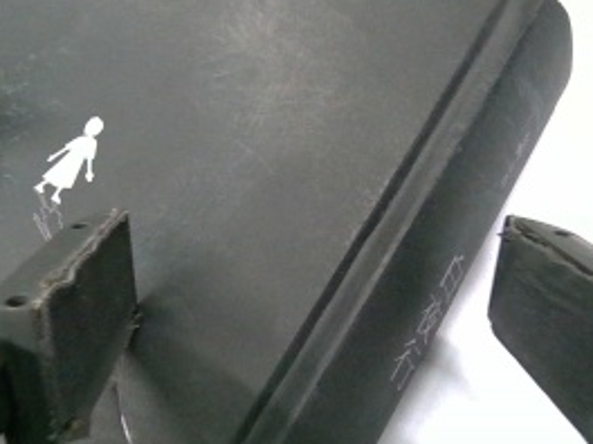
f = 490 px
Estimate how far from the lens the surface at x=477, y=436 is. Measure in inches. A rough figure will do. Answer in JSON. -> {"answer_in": 5}
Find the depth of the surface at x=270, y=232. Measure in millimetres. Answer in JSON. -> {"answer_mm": 94}
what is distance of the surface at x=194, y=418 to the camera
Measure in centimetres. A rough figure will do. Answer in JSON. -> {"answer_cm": 8}
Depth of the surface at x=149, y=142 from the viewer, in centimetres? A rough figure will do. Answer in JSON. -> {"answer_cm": 11}
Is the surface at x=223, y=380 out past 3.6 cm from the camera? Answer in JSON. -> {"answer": true}
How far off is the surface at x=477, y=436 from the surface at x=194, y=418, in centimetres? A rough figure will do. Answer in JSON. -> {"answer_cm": 7}
